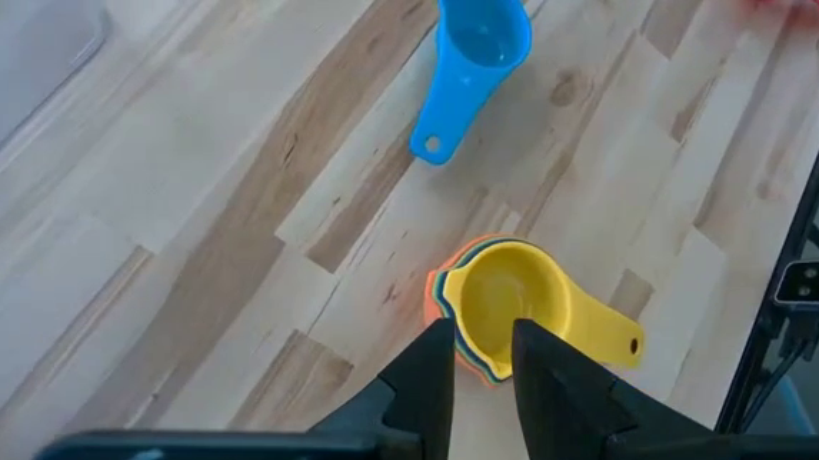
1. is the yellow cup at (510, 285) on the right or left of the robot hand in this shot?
right
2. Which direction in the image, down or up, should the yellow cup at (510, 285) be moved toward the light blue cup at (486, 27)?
up
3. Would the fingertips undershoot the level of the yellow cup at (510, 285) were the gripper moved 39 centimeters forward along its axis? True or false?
false
